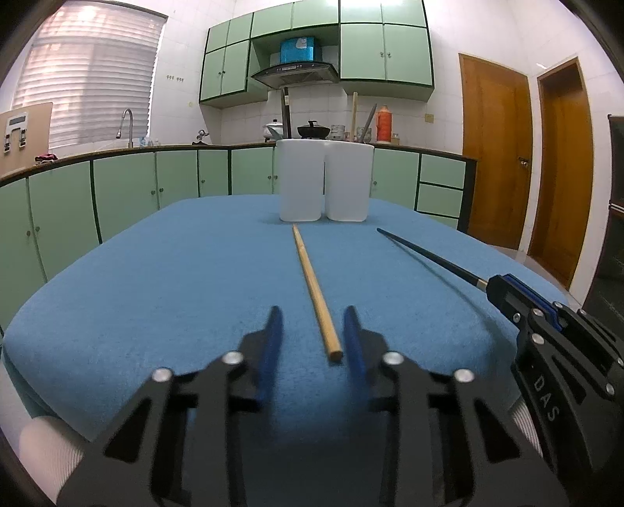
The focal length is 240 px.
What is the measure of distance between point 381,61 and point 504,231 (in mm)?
2110

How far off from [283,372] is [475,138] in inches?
104.84

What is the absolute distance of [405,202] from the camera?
5.721ft

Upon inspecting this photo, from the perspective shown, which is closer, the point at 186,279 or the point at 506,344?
the point at 506,344

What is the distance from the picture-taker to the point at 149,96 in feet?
4.69

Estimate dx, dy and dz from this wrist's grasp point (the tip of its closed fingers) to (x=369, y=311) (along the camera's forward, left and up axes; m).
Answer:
(0.015, -0.035, 0.001)

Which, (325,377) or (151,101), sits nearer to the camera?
(325,377)

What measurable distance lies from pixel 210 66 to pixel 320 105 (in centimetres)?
136.2

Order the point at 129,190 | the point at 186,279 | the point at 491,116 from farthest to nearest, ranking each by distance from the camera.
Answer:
the point at 491,116, the point at 129,190, the point at 186,279

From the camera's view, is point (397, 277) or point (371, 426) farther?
point (397, 277)

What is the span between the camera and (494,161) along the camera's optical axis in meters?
1.81

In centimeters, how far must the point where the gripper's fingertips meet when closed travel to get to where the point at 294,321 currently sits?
1.2

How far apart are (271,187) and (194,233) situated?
1.86 meters

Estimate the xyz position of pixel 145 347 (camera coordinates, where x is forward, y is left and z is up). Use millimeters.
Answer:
(99, 91, -49)

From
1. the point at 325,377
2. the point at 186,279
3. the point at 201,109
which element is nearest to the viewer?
the point at 325,377

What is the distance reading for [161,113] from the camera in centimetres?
163.0

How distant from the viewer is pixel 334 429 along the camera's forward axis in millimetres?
73

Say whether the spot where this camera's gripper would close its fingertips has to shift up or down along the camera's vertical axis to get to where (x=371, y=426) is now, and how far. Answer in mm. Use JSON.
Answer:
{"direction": "down", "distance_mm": 30}

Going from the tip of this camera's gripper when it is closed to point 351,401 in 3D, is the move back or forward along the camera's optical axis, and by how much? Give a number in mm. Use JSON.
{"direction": "back", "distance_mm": 45}

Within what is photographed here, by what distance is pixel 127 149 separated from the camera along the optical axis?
1.02m

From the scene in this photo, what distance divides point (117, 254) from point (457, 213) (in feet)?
6.58

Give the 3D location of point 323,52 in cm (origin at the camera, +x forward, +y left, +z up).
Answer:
(190.5, -9.8, 221.2)

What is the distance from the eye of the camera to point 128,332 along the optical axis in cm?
10.6

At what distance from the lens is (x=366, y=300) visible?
158 millimetres

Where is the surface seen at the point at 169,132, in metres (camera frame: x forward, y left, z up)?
(1.811, 1.416, 1.215)

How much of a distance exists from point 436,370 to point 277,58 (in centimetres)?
306.7

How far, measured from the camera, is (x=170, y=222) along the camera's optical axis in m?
0.35
